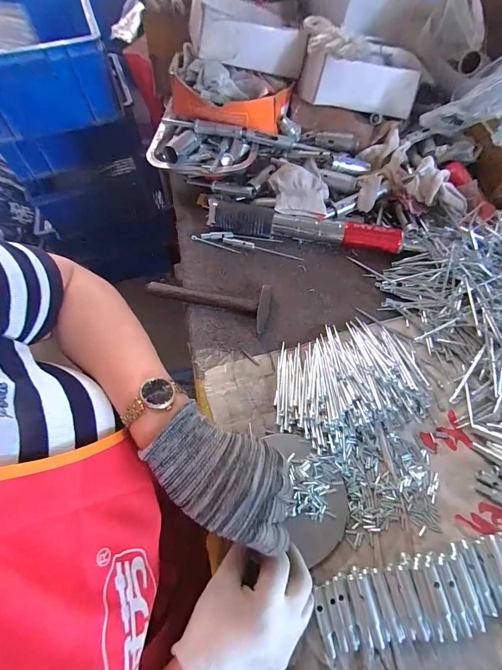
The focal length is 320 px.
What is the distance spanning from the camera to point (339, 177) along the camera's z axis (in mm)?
502

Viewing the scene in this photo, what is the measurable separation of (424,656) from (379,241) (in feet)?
1.552

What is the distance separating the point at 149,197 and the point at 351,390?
745mm

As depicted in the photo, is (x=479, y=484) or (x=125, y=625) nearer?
(x=125, y=625)

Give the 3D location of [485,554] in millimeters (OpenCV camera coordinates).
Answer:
(221, 207, 302)

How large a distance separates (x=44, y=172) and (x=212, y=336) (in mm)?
620

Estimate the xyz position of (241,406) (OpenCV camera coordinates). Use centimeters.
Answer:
(-1.1, 8.6, 38.6)

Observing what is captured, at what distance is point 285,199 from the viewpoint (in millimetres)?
484

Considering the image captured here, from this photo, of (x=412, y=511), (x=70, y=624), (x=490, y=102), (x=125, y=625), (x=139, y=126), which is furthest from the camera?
(x=139, y=126)

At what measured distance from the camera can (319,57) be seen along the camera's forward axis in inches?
17.92

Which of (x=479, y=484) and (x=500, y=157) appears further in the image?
(x=500, y=157)

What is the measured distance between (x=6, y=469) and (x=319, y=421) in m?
0.284

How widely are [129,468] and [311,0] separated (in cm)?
77.0

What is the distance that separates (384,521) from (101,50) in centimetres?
78.7

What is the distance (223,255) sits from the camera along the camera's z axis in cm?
48.8

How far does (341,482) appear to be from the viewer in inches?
13.50

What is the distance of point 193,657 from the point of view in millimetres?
243

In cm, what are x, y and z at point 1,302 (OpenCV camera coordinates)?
(-18.7, -2.4, 24.0)

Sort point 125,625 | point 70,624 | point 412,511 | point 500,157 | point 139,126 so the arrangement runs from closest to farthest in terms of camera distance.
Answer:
point 70,624 < point 125,625 < point 412,511 < point 500,157 < point 139,126

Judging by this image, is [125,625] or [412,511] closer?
[125,625]

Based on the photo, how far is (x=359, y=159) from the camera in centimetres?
51.0

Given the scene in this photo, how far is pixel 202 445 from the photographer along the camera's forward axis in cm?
25.2

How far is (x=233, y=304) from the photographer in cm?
44.5
